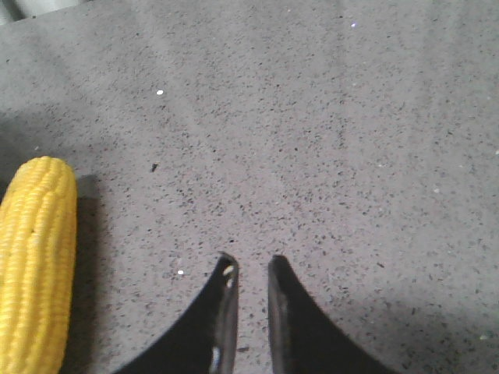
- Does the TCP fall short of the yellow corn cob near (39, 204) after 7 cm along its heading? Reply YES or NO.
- YES.
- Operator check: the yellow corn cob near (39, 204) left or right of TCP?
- My answer: left.
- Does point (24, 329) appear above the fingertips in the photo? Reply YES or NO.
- NO.
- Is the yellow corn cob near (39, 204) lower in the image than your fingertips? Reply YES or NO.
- NO.
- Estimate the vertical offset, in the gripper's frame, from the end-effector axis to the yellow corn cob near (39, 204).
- Move 2.6 cm down.
